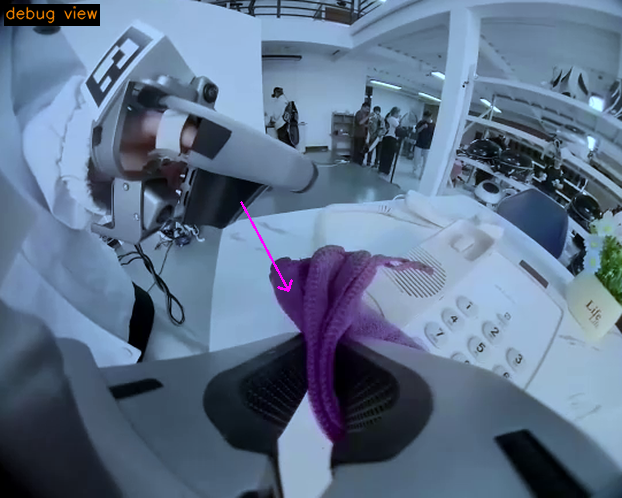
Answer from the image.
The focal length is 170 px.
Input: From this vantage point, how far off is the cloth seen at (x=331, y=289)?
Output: I'd say 4 inches.
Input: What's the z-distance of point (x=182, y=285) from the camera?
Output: Its depth is about 49 inches.
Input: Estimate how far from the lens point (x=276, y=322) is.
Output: I'd estimate 6 inches.
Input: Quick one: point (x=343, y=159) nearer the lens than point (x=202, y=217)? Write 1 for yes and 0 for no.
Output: 0
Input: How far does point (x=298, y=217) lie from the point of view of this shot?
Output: Depth: 12 inches.
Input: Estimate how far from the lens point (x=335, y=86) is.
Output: It's about 132 inches away.
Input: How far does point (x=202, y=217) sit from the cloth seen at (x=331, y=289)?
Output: About 5 inches.
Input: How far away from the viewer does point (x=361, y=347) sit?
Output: Point (x=361, y=347) sits about 3 inches away.
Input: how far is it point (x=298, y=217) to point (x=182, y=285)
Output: ~57 inches
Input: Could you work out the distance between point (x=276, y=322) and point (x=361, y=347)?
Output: 4 inches
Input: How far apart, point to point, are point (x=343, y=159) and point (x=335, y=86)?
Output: About 76 inches.
